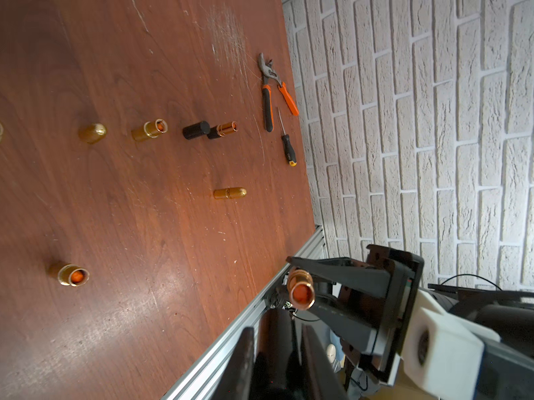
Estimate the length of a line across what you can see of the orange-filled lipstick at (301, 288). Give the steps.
Real size ≈ 1.7 cm
Edges: (288, 291), (313, 287)
Size in pixels = √((313 − 288)² + (291 − 287)²) = 25 px
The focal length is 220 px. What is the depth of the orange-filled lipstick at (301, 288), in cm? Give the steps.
Depth = focal length × real size / size in pixels = 220 × 1.7 / 25 = 15.0 cm
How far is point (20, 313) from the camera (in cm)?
22.4
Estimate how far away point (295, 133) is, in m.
0.723
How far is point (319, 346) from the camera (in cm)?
7.8
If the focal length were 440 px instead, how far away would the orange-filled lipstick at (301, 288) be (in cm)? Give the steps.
Depth = focal length × real size / size in pixels = 440 × 1.7 / 25 = 29.9 cm
